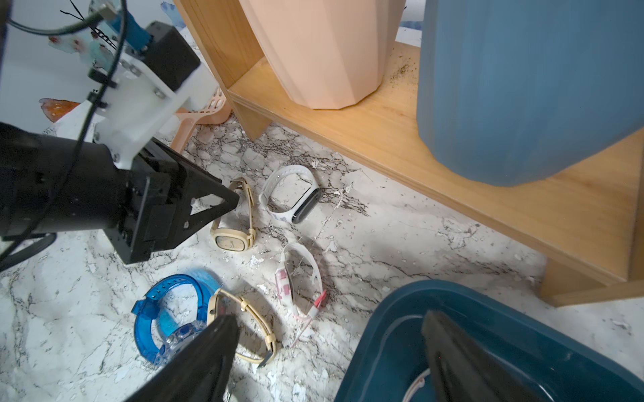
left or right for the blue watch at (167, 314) left
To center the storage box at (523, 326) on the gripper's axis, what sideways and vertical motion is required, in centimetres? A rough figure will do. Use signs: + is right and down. [12, 3]
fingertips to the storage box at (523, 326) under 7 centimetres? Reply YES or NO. NO
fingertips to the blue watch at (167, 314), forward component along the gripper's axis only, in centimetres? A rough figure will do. 9
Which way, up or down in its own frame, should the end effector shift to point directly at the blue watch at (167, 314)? down
